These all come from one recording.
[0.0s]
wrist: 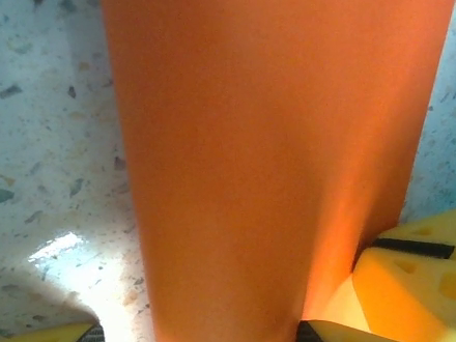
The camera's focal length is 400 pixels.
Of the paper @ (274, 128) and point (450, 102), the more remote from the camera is point (450, 102).
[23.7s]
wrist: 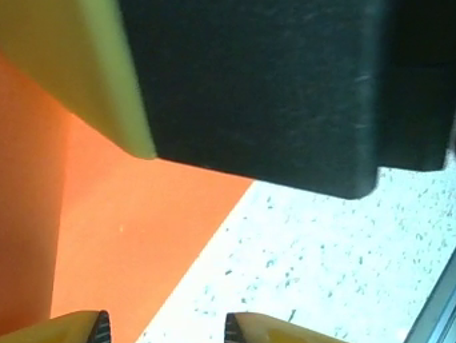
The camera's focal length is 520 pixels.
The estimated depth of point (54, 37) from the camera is 7 cm.
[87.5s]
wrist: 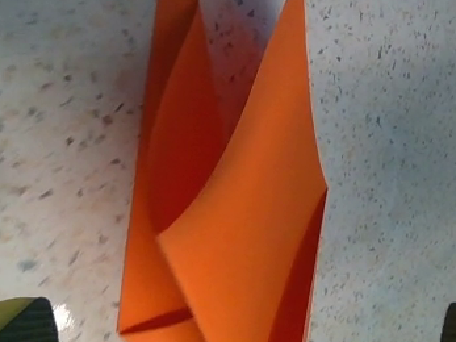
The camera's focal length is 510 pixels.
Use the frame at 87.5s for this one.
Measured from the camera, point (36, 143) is 12 cm away.
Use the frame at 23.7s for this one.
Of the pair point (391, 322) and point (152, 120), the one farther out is point (391, 322).
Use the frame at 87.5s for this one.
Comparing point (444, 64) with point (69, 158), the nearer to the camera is point (69, 158).
